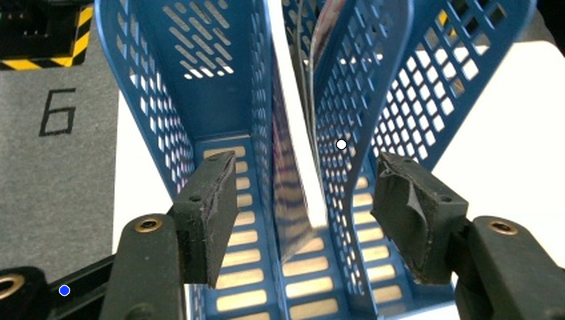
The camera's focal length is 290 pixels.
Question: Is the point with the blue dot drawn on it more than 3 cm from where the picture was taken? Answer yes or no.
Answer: yes

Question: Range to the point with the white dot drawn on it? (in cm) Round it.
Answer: 30 cm

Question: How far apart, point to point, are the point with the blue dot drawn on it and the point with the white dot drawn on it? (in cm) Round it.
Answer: 26 cm

